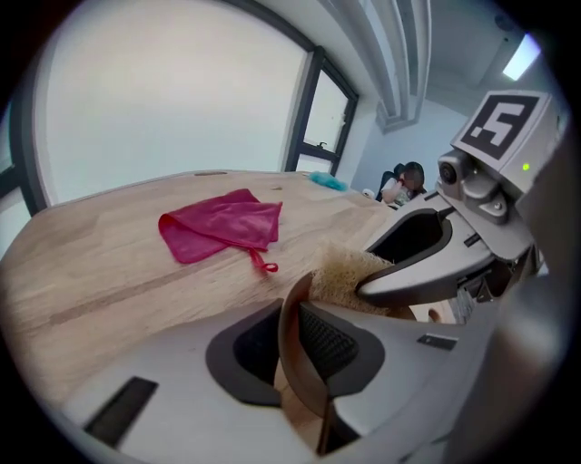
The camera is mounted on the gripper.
Pixel column 284, row 217 is farther from the camera than pixel column 217, row 248 by 11 cm.
The distance from the camera to pixel column 208, row 210 is 20 cm.
As the crow flies, pixel column 239, row 115 to pixel column 241, row 138 is 14 cm.
A straight line from pixel column 359, row 284 to pixel column 284, row 217 would be 19 cm long.
Along the camera's viewing axis, pixel column 239, row 115 is 64 cm out.
